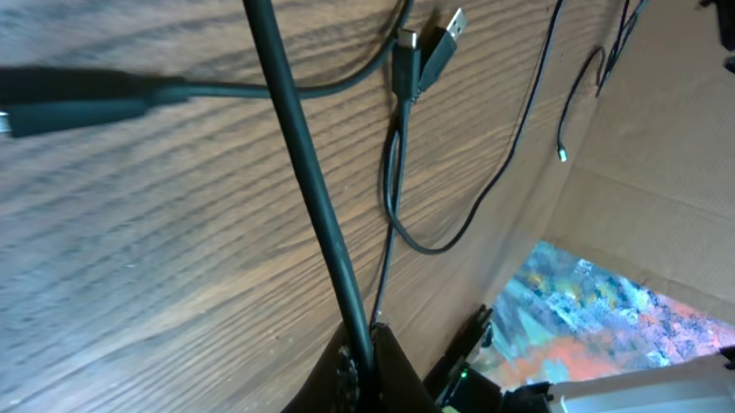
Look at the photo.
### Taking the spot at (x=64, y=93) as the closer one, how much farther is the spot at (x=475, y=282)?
435 mm.

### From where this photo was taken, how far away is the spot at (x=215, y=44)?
107 mm.

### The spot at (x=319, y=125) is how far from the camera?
154 mm.

